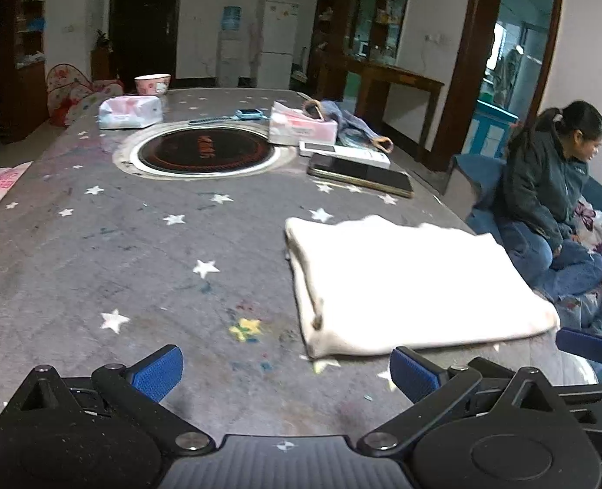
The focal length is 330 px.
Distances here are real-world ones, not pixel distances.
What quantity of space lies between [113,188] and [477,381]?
434mm

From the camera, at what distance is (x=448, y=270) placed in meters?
0.291

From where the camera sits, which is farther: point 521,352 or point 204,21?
point 204,21

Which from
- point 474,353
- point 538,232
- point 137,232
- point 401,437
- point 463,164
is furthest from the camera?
point 463,164

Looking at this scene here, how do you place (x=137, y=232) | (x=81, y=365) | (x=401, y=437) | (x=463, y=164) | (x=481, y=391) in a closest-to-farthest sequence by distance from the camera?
(x=401, y=437) → (x=481, y=391) → (x=81, y=365) → (x=137, y=232) → (x=463, y=164)

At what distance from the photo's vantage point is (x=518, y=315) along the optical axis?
254mm

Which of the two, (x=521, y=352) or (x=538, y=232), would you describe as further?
(x=538, y=232)

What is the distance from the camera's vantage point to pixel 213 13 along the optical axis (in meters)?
3.635

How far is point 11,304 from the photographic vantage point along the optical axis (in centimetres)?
19.6

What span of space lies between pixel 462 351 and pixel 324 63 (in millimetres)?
2875

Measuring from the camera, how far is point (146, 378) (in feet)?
0.315

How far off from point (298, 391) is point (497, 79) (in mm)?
4046

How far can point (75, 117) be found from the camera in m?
2.470

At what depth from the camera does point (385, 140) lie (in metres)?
0.583

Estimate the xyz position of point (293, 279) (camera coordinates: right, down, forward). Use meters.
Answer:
(-0.006, 0.030, 0.278)

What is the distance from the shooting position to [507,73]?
9.231ft

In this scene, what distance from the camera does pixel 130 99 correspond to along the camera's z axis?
550 millimetres

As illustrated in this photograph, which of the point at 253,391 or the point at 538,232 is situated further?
the point at 538,232

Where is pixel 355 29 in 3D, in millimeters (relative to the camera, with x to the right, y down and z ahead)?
(792, -3015, 3739)

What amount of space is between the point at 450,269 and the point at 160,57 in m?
4.873

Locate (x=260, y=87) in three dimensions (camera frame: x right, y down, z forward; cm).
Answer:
(-54.6, -222.8, 414.0)

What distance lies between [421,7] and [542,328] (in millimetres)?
3110

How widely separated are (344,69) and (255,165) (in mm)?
2289
